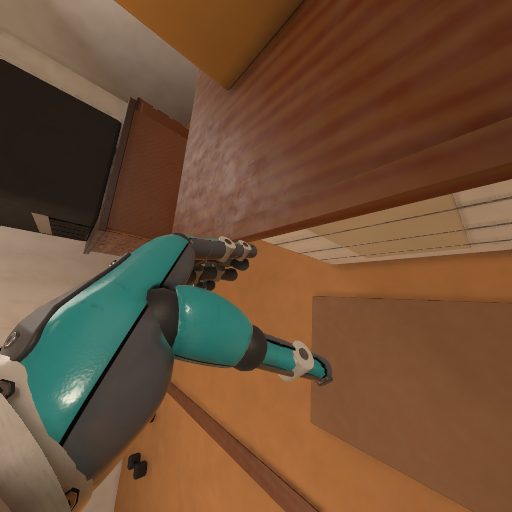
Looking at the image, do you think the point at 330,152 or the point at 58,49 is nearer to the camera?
the point at 330,152

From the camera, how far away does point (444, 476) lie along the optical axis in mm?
772

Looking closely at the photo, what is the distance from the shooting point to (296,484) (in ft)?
3.897

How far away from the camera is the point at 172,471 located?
2.144 metres

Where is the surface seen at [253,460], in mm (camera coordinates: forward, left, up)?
(1412, 17, -1369)

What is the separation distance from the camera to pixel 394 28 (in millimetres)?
282

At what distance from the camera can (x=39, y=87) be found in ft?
5.502

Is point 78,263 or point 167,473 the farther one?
point 78,263

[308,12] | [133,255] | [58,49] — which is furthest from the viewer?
[58,49]

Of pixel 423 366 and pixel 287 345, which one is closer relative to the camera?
pixel 287 345

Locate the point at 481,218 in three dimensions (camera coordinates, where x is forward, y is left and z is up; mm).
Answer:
(545, -583, 97)

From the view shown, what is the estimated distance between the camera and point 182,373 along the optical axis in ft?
7.831

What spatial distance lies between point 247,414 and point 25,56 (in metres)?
5.305

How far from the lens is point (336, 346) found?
1.153 metres

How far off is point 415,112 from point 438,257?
3.072 ft

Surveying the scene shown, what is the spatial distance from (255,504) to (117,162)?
2721 mm

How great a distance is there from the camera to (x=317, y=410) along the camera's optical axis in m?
1.161

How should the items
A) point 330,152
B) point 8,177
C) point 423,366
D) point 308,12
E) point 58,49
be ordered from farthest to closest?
point 58,49, point 8,177, point 423,366, point 308,12, point 330,152

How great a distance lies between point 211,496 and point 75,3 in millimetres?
5328

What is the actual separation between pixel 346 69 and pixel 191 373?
2.595 metres

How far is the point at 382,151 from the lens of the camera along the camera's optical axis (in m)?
0.261

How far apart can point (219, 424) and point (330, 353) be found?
4.088 feet

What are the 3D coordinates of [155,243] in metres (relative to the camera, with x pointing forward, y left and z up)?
(0.074, 0.035, 0.004)
